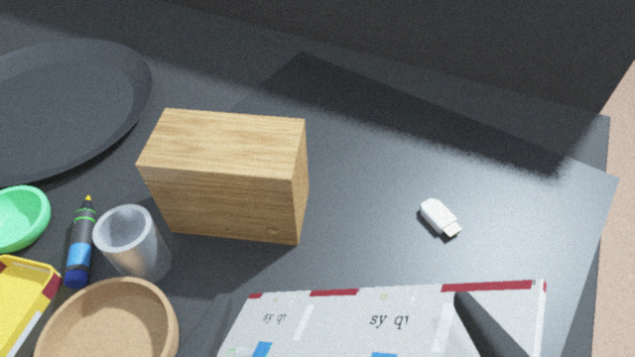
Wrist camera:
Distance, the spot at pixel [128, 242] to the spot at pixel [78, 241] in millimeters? 43mm
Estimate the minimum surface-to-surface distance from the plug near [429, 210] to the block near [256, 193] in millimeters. 104mm
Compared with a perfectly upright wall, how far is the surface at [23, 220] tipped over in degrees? 90°
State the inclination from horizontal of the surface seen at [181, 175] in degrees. 90°
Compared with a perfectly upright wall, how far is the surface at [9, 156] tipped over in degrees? 90°
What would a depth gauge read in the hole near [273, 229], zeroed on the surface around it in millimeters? 3mm
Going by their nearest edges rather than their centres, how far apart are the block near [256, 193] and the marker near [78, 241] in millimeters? 65mm
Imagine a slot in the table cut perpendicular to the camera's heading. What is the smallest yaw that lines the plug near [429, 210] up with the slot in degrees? 58°
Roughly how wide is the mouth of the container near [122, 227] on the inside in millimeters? 34mm
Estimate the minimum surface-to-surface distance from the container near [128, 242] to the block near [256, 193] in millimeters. 13mm
